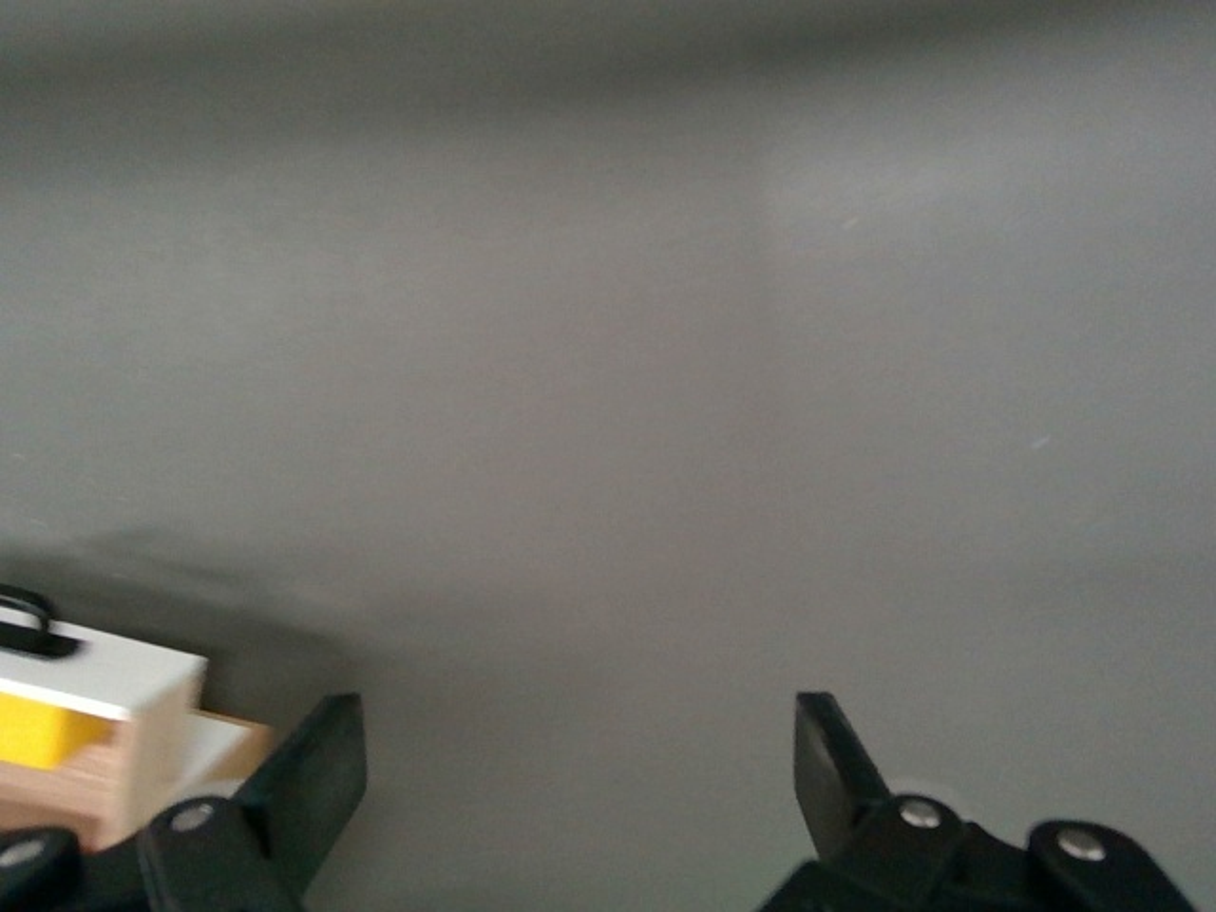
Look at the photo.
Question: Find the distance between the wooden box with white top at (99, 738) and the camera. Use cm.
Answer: The wooden box with white top at (99, 738) is at a depth of 49.4 cm.

